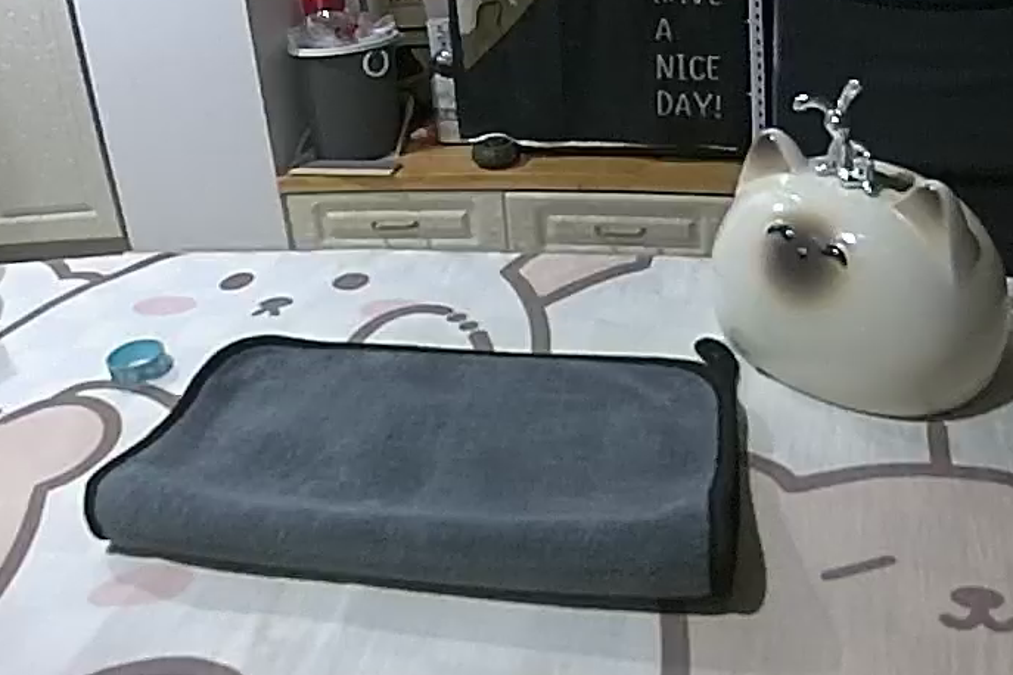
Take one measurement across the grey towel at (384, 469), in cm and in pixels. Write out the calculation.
Real size ~ 30.5 cm
Edges: (104, 467), (741, 473)
Apparent size = sqrt((741 - 104)**2 + (473 - 467)**2) = 637 px
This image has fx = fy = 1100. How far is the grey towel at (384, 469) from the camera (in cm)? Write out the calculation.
Depth = focal length * real size / apparent size = 1100 * 30.5 / 637 = 52.7 cm
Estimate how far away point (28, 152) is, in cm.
252.8
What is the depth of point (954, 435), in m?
0.524
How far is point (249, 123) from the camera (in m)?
2.314
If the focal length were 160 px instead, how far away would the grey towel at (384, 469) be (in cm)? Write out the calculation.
Depth = focal length * real size / apparent size = 160 * 30.5 / 637 = 7.7 cm
